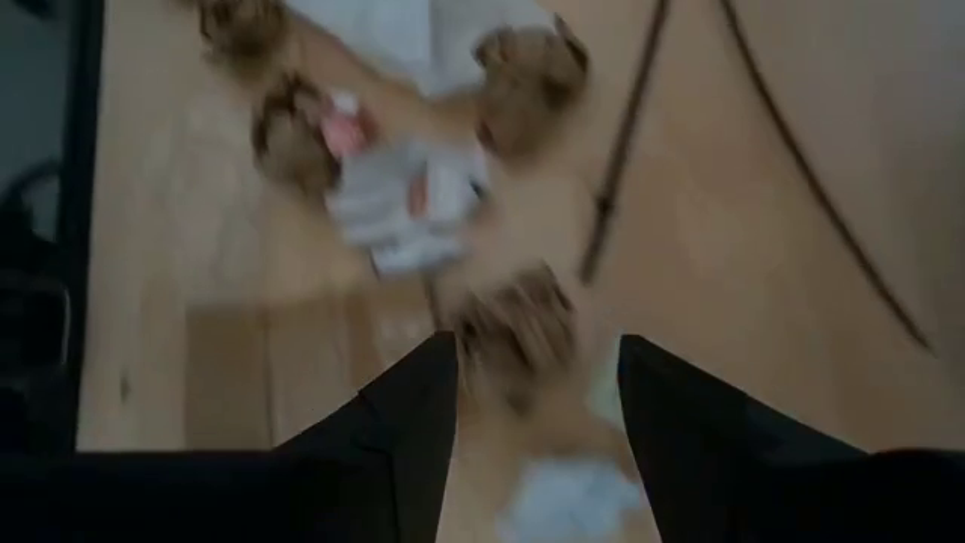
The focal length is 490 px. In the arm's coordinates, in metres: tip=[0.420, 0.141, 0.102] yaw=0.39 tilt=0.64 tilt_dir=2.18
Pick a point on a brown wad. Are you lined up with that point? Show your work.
Brown wad: at (513, 323)
Spot straight below the gripper: (550, 379)
Gap right in the image ≈ -0.014 m
Gap up in the image ≈ 0.021 m
Image right, in the arm's axes = (cos(yaw), sin(yaw)) = (cos(0.39), sin(0.39)) = (0.925, 0.380)
Image up, in the arm's axes = (-sin(yaw), cos(yaw)) = (-0.380, 0.925)
Move = gap right × image right + gap up × image up = -0.014 × (0.925, 0.380) + 0.021 × (-0.380, 0.925) = (-0.021, 0.014) m
Target = tip + move = (0.420, 0.141) + (-0.021, 0.014) = (0.399, 0.155) m
Length of the move = √((-0.021)² + 0.014²) = 0.025 m
Lined up (within 0.02 m)? 0.025 ≥ 0.02, so no
